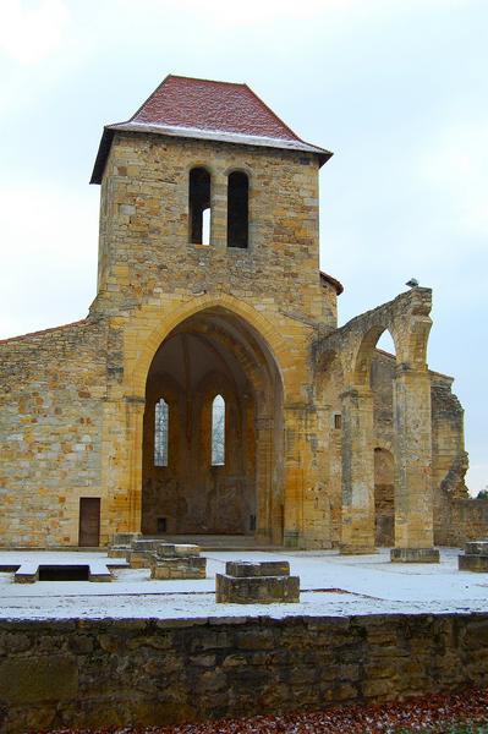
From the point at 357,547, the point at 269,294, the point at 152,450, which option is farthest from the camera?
the point at 152,450

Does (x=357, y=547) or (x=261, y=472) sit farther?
(x=261, y=472)

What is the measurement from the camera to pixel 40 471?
1838cm

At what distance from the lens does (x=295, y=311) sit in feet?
68.0

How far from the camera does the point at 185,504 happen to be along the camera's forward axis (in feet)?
90.0

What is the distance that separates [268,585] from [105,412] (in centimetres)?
1235

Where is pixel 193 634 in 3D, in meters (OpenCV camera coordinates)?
(-0.33, 1.75, 5.76)

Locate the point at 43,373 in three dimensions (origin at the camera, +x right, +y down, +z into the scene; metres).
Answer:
(-4.26, 0.14, 18.66)

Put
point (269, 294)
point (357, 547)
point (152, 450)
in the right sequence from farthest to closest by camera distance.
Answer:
point (152, 450) → point (269, 294) → point (357, 547)

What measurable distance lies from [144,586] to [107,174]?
14019 mm

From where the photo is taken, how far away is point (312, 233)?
21.3 metres

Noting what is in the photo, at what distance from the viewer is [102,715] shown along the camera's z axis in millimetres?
5488

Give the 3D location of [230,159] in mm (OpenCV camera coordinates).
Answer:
(-323, -4983, 21094)

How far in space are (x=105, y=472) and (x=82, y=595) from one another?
10.7 m

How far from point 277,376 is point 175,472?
7476 mm

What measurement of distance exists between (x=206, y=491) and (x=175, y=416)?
256 centimetres

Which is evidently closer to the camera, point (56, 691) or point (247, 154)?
point (56, 691)

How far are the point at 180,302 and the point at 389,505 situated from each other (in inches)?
301

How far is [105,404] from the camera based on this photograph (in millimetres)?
19016

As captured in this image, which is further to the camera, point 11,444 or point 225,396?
point 225,396

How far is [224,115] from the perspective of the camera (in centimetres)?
2230

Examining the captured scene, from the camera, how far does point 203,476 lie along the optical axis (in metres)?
27.4

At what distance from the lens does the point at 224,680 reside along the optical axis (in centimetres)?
575
